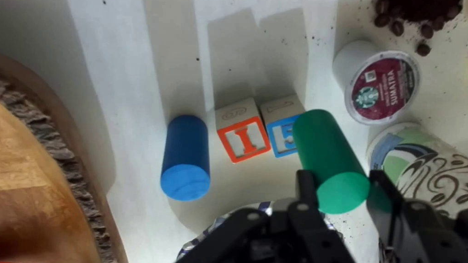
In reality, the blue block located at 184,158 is 27mm wide.
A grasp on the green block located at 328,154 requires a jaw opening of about 25mm.
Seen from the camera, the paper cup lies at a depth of 212mm.
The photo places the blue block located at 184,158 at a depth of 197mm.
